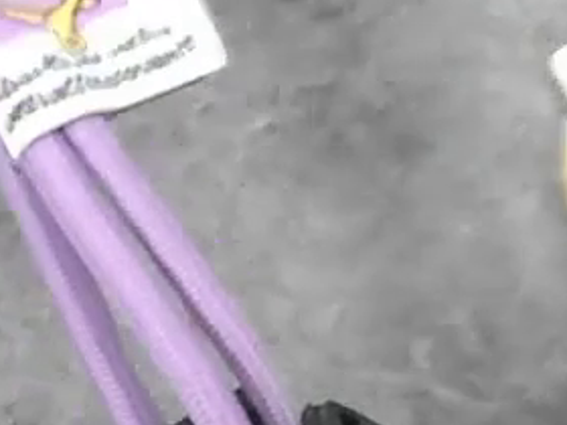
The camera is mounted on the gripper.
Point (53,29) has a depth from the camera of 4.8 inches.
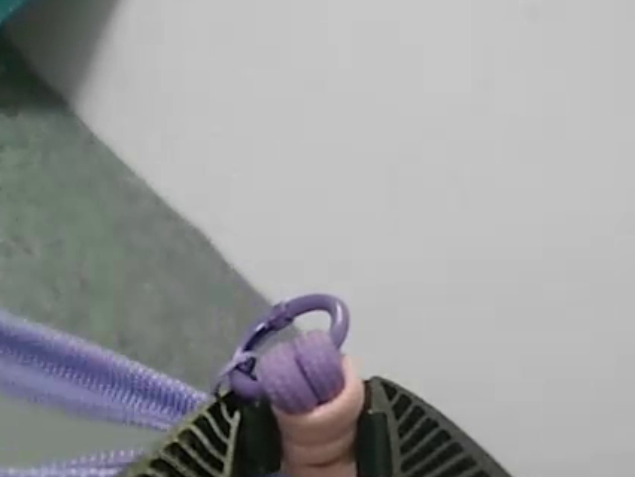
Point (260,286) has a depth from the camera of 21.8 inches.
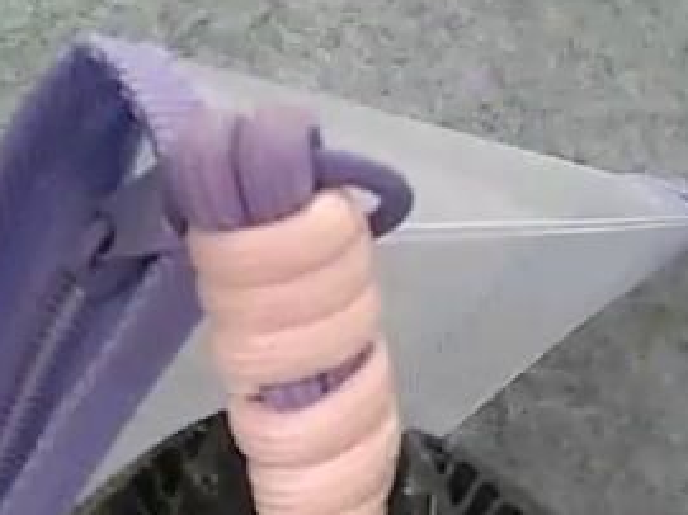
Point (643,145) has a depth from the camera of 15.0 inches.
